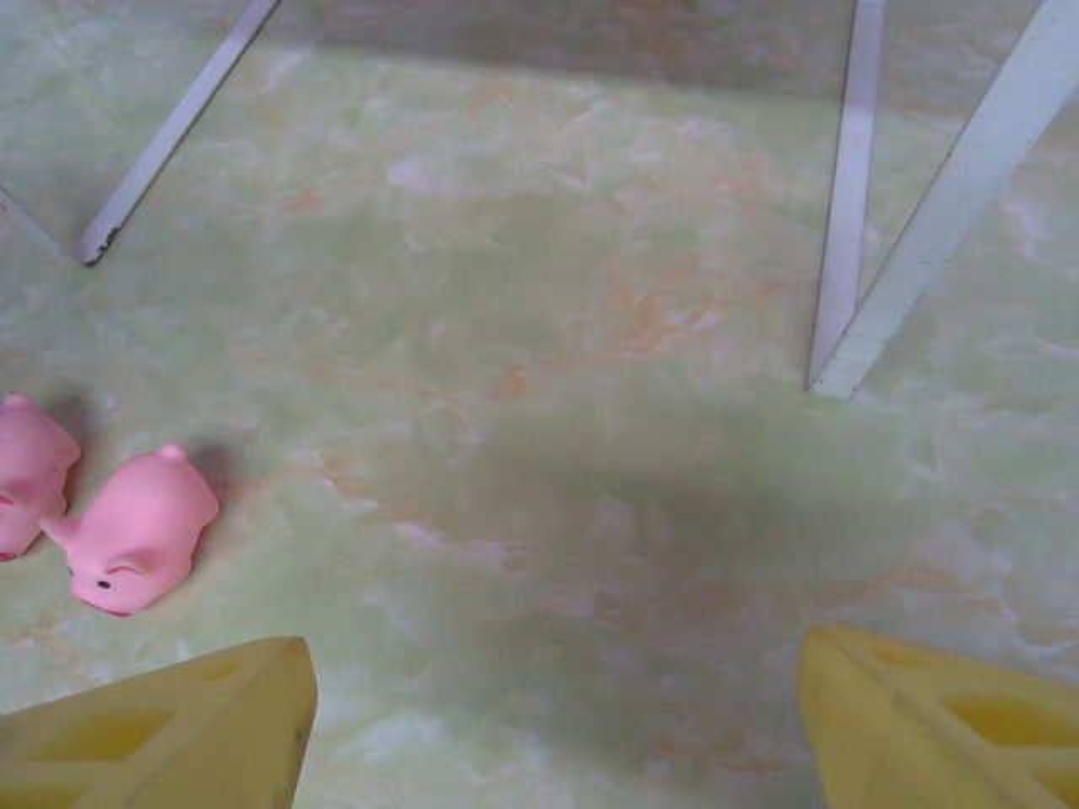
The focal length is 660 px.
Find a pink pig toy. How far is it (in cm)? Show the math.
Position in the image: (128, 548)
Edges: (105, 487), (174, 587)
Apparent size = √((174 - 105)² + (587 - 487)²) = 121 px
Real size ≈ 3.5 cm
Depth = focal length × real size / apparent size = 660 × 3.5 / 121 = 19.1 cm
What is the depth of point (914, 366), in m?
0.211
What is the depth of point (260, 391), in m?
0.226
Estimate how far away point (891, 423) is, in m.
0.203
